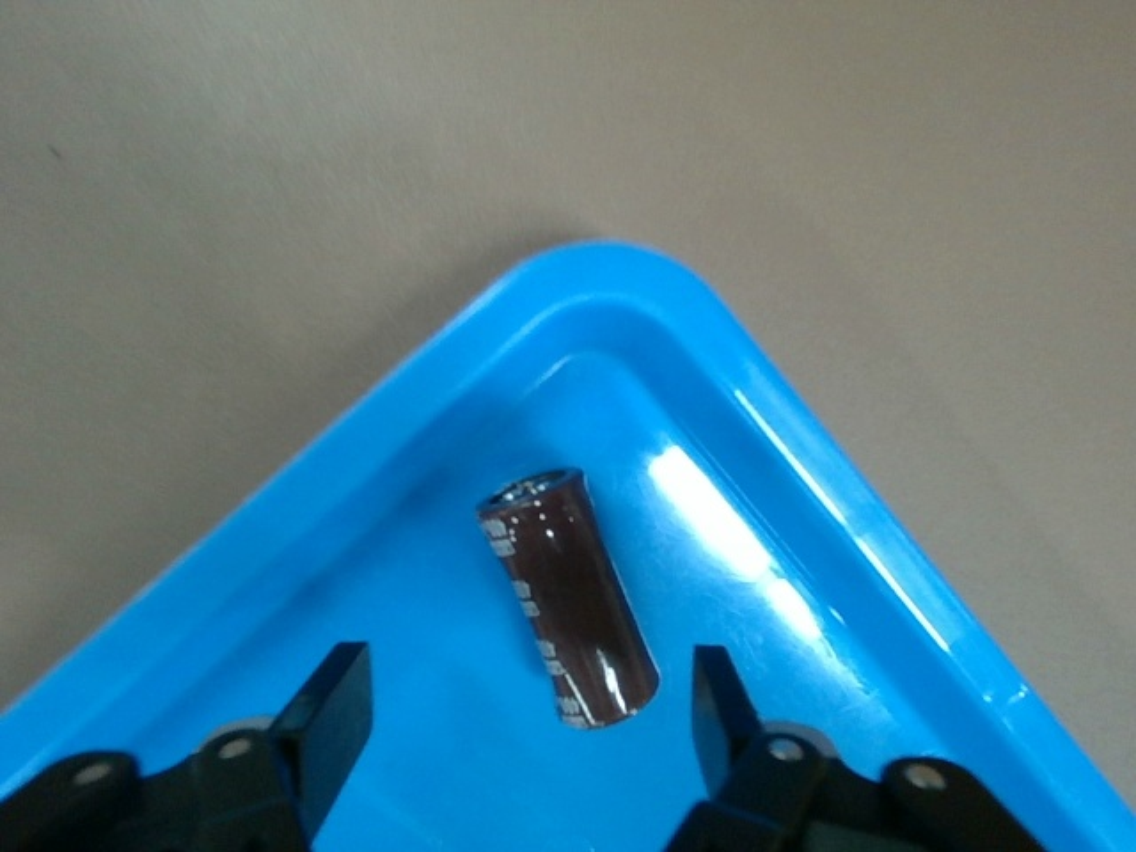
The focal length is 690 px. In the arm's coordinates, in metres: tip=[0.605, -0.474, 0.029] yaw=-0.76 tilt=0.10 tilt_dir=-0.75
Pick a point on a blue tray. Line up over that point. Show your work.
Blue tray: at (586, 300)
Where the gripper would land: (526, 644)
Offset right in the image ≈ 0.016 m
Offset up in the image ≈ 0.092 m
Image right, in the arm's axes = (cos(yaw), sin(yaw)) = (cos(-0.76), sin(-0.76)) = (0.725, -0.689)
Image up, in the arm's axes = (-sin(yaw), cos(yaw)) = (0.689, 0.725)
Move = offset right * image right + offset up * image up = 0.016 * (0.725, -0.689) + 0.092 * (0.689, 0.725) = (0.075, 0.056) m
New position = tip + move = (0.605, -0.474) + (0.075, 0.056) = (0.680, -0.418) m
Distance to move = sqrt(0.075^2 + 0.056^2) = 0.094 m
Lined up already (within 0.02 m)? 0.094 >= 0.02, so no
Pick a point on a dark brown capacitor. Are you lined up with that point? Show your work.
Dark brown capacitor: at (568, 595)
Where the gripper would land: (526, 644)
Offset right in the image ≈ 0.010 m
Offset up in the image ≈ 0.022 m
Image right, in the arm's axes = (cos(yaw), sin(yaw)) = (cos(-0.76), sin(-0.76)) = (0.725, -0.689)
Image up, in the arm's axes = (-sin(yaw), cos(yaw)) = (0.689, 0.725)
Move = offset right * image right + offset up * image up = 0.010 * (0.725, -0.689) + 0.022 * (0.689, 0.725) = (0.022, 0.009) m
New position = tip + move = (0.605, -0.474) + (0.022, 0.009) = (0.627, -0.465) m
Distance to move = sqrt(0.022^2 + 0.009^2) = 0.024 m
Lined up (within 0.02 m)? 0.024 >= 0.02, so no
